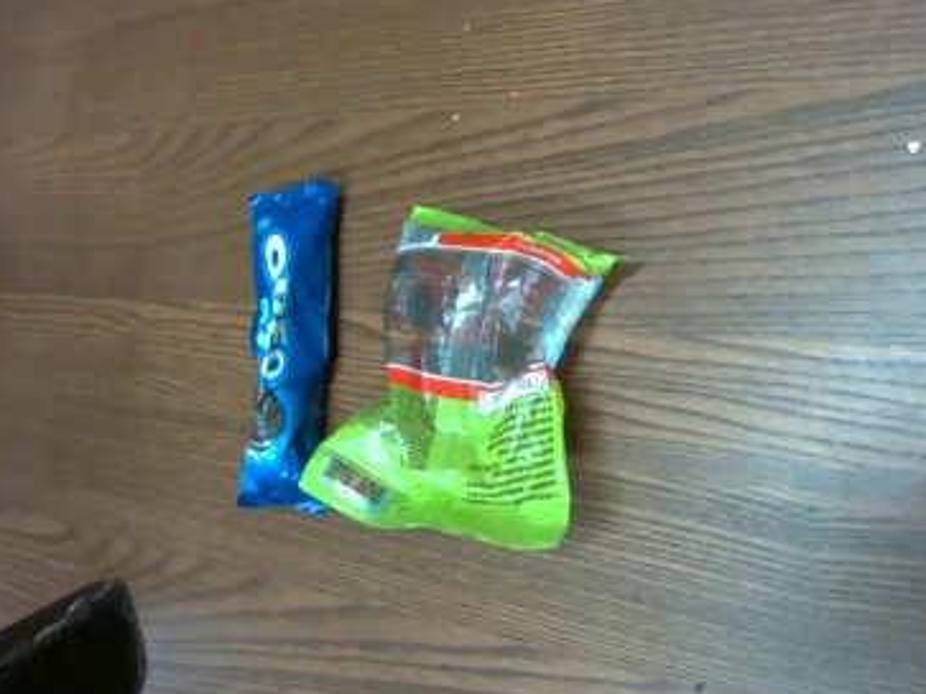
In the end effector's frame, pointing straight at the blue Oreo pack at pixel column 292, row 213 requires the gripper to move down.
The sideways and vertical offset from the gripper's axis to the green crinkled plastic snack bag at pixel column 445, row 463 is 4.6 centimeters to the left and 15.7 centimeters down.
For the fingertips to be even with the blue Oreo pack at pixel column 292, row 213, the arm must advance 39.7 centimeters.
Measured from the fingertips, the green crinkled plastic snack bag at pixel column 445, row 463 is 31.1 centimeters away.
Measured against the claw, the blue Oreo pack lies left.
